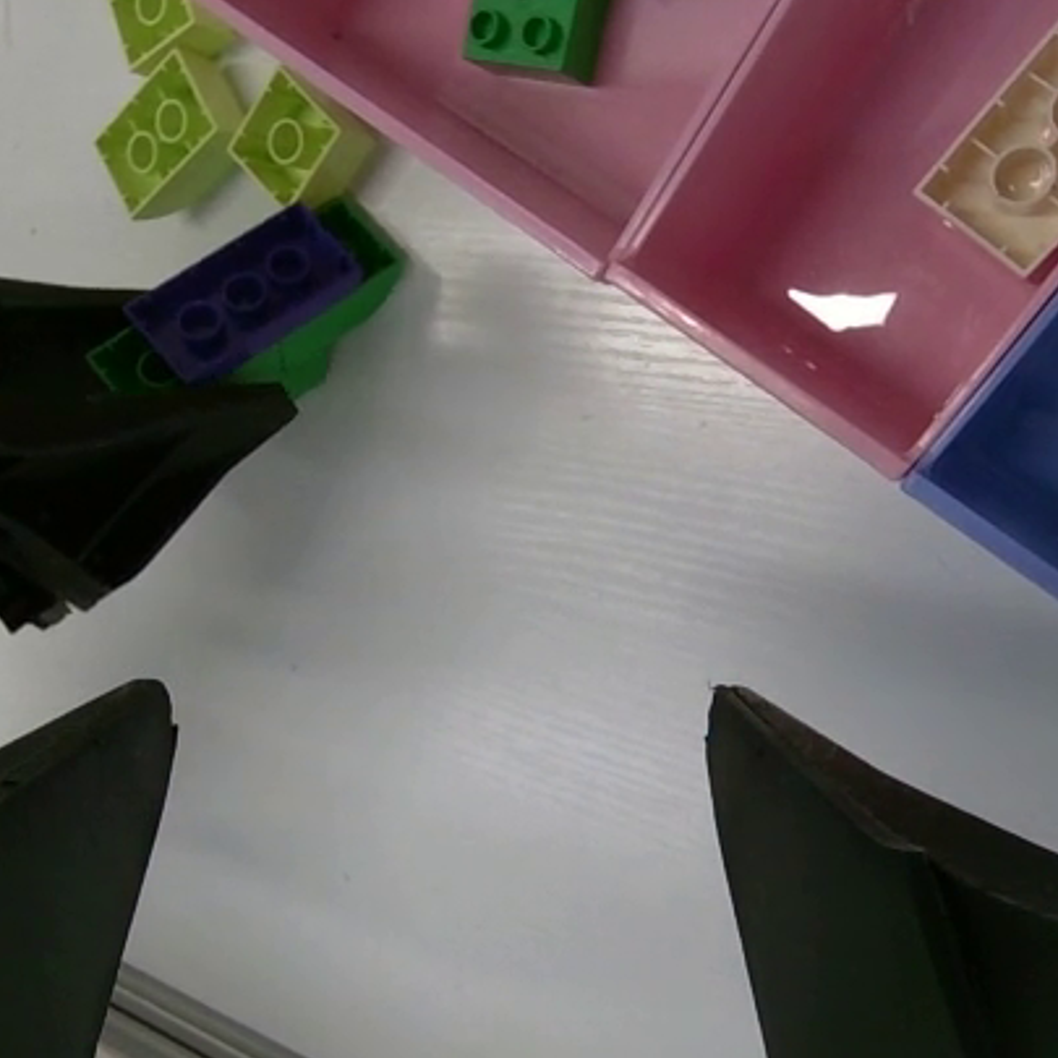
Q: Is it the pink tray at <761, 124> or the dark blue lego at <239, 301> that's farther from the camera?
A: The dark blue lego.
Q: real length of the dark blue lego at <239, 301>? Give it in m.
A: 0.063 m.
